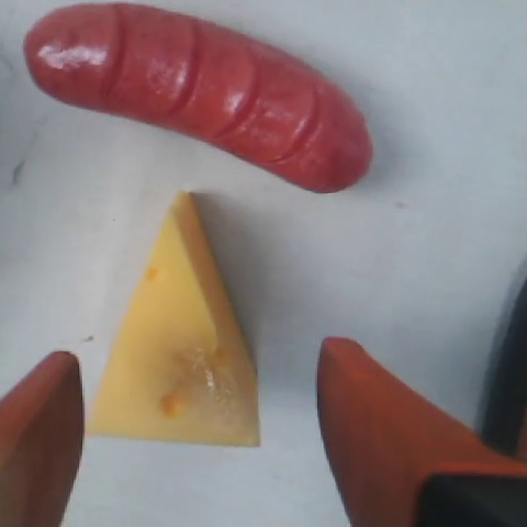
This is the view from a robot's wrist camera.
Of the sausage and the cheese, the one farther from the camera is the cheese.
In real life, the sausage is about 4 inches long.
